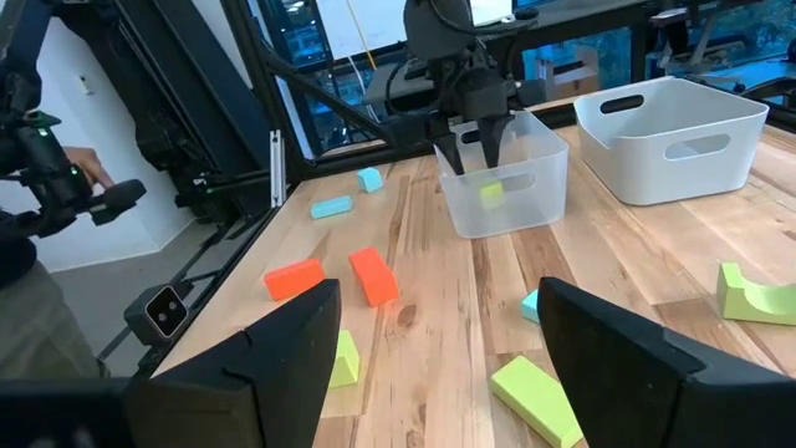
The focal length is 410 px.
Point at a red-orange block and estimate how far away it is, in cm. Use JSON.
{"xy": [289, 280], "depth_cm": 43.9}
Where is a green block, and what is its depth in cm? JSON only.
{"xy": [346, 361], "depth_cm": 30.8}
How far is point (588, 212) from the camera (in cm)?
45.4
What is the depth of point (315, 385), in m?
0.085
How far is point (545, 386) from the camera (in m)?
0.259
